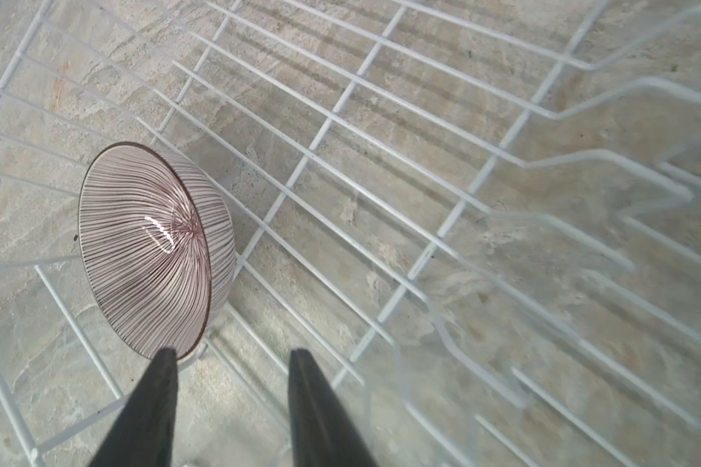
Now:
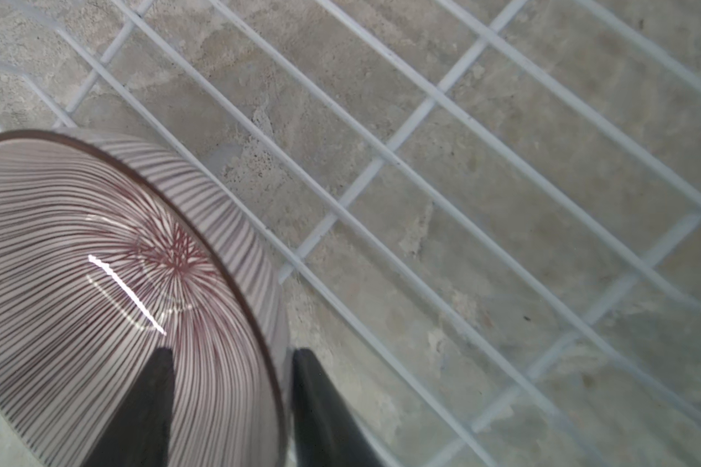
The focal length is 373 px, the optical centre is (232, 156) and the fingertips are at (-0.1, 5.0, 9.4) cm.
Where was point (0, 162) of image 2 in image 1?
[107, 168]
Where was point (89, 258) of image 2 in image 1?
[149, 230]
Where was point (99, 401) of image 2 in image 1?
[151, 309]
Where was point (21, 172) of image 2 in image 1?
[117, 176]
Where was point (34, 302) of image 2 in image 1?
[122, 257]
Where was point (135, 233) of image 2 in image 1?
[173, 216]
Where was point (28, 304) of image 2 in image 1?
[119, 257]
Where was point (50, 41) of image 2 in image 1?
[136, 128]
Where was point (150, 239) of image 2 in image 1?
[180, 218]
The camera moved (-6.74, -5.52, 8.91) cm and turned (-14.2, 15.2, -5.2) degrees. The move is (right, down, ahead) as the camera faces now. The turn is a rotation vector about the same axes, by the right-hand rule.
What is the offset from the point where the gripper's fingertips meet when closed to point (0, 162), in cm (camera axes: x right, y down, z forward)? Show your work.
Match in image 1: (107, 168)
Lens distortion: small
With the camera's turn undone = (107, 168) rotated by (14.2, -15.2, 5.2) degrees = (-19, 50)
Shift in y = 50 - 162 = -112 px
Pixels from centre = 50 - 156 = -106 px
Depth = (focal length × move down - pixels from centre × move ahead) / shift = (373 × (-5.52) - (-106) × 8.91) / (-112) = (-2058.96 - (-944.46)) / (-112) = -1114.5 / (-112) = 10.0 cm
Right of the camera = (x - centre x) × depth / focal length = (0 - 232) × 10.0 / 373 = -6.2 cm
Down from the camera = (y - centre y) × depth / focal length = (162 - 156) × 10.0 / 373 = 0.2 cm
Offset = (right, down, depth) - fingertips = (-6.2, 0.2, 10.0) - (-0.1, 5.0, 9.4) = (-6.1, -4.8, 0.6) cm
Between the fingers? no
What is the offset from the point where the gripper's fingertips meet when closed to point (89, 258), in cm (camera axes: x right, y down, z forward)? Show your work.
Match in image 1: (149, 230)
Lens distortion: small
With the camera's turn undone = (149, 230) rotated by (14.2, -15.2, 5.2) degrees = (35, 126)
Shift in y = 126 - 258 = -132 px
Pixels from centre = 126 - 156 = -30 px
Depth = (focal length × move down - pixels from centre × move ahead) / shift = (373 × (-5.52) - (-30) × 8.91) / (-132) = (-2058.96 - (-267.3)) / (-132) = -1791.66 / (-132) = 13.6 cm
Right of the camera ≈ -5.2 cm
Down from the camera ≈ 3.5 cm
Offset = (right, down, depth) - fingertips = (-5.2, 3.5, 13.6) - (-0.1, 5.0, 9.4) = (-5.1, -1.5, 4.2) cm
Between the fingers? no
